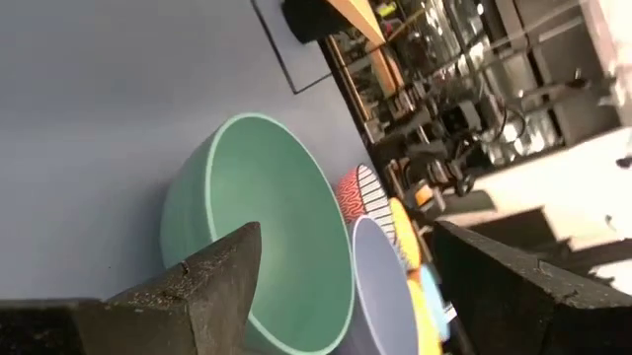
Input: Along the approach direction, how far must the gripper still advance to reach the green bowl at pixel <251, 177>? Tell me briefly.
Output: Around 13.7cm to go.
Input: teleop check: sideways distance from claw to the green bowl at pixel <251, 177>? Tell me briefly.
Output: Roughly 6.3cm left.
